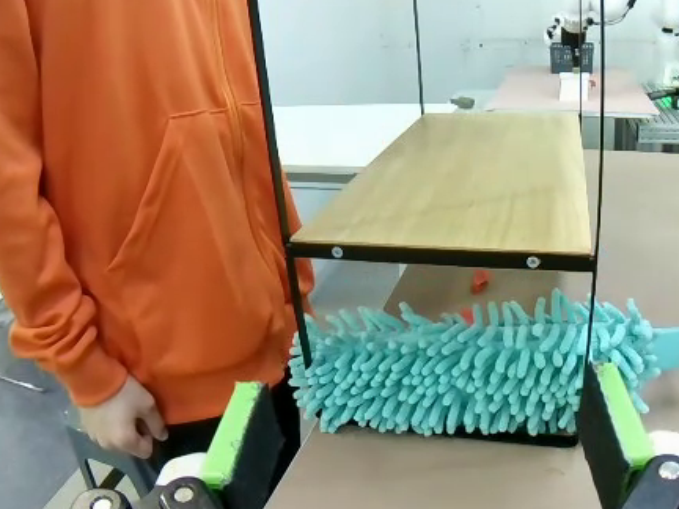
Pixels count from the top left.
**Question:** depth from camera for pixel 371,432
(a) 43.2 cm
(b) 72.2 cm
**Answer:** a

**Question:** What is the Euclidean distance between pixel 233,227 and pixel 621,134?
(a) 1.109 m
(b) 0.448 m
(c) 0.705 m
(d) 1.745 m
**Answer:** d

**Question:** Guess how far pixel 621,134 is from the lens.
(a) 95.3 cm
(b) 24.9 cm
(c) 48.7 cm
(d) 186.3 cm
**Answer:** d

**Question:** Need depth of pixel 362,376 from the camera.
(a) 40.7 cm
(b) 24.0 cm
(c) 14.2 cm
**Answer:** a

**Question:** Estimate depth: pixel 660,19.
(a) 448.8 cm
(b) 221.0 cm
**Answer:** b

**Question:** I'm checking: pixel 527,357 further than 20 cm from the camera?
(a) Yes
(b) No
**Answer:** a

